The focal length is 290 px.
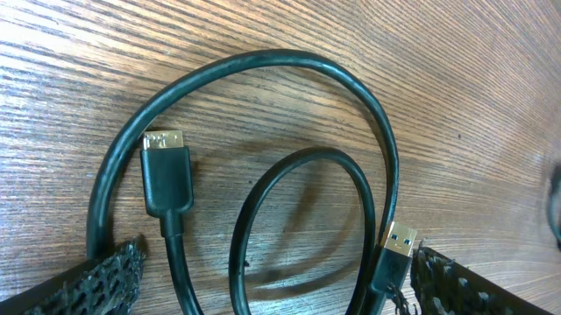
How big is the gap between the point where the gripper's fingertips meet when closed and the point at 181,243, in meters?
0.034

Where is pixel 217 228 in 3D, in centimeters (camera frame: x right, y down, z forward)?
(-2.6, 2.8, 11.5)

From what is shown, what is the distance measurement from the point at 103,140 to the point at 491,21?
0.796 feet

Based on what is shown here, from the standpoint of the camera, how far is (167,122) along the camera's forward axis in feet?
0.318

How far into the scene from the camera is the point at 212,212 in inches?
4.42

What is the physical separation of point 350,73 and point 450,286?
0.097 metres

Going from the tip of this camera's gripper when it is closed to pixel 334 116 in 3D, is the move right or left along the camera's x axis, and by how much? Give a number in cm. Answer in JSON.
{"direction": "right", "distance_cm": 2.6}

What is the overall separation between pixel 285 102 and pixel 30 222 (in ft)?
0.309

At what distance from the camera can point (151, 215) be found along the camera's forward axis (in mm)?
93

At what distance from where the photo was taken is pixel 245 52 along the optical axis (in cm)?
10.6

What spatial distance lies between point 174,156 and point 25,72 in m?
0.044

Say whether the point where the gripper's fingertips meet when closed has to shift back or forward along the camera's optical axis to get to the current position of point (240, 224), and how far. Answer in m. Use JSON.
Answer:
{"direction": "forward", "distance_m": 0.019}

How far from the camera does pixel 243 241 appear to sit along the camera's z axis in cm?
11.4

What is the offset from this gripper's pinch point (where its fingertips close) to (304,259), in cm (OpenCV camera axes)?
(1.3, 1.8, 4.9)

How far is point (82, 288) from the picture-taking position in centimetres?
6.8

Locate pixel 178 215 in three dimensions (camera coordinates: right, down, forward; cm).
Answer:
(-3.4, 1.9, 9.5)

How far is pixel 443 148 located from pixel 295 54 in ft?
0.451

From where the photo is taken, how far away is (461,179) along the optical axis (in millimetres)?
216

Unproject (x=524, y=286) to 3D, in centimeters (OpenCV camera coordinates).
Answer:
(31.3, 16.5, 36.2)

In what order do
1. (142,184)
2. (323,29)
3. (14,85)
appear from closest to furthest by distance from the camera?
(14,85) < (142,184) < (323,29)

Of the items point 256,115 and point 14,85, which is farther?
point 256,115

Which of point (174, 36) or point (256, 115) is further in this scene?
point (256, 115)

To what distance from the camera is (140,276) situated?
96mm

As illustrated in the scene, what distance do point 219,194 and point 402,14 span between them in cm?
13.0

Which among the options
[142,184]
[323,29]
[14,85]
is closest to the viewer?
[14,85]

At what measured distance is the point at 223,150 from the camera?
0.109 metres

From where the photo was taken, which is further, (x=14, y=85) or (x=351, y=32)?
(x=351, y=32)
